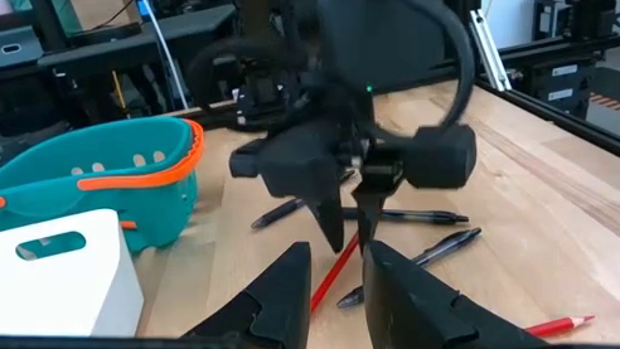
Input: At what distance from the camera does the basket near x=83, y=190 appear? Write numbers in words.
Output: Thirty-five centimetres.
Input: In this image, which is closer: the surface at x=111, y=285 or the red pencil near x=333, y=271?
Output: The surface at x=111, y=285.
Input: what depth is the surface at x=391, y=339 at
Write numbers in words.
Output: Eight centimetres.
